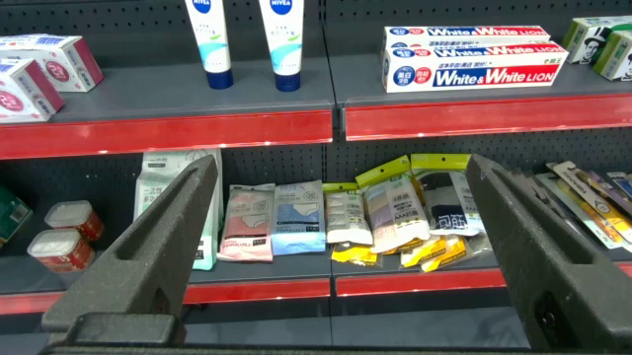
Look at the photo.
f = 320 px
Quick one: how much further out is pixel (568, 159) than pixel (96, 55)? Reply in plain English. Just about 32.5 cm.
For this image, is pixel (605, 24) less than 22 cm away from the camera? nope
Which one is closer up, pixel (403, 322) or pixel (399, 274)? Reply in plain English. Pixel (399, 274) is closer.
